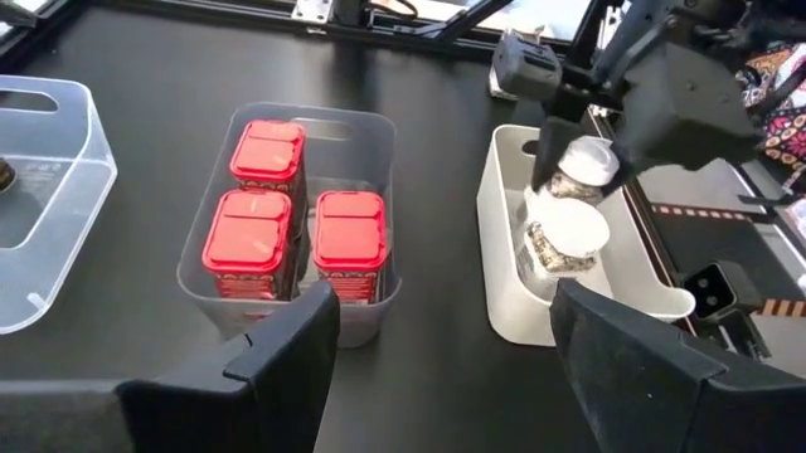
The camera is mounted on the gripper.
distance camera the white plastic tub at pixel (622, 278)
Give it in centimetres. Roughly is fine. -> 38 cm
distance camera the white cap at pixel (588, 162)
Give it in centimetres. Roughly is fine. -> 30 cm
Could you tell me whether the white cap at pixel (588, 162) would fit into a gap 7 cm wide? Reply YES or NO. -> YES
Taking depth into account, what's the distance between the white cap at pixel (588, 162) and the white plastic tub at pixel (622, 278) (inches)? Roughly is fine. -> 6 in
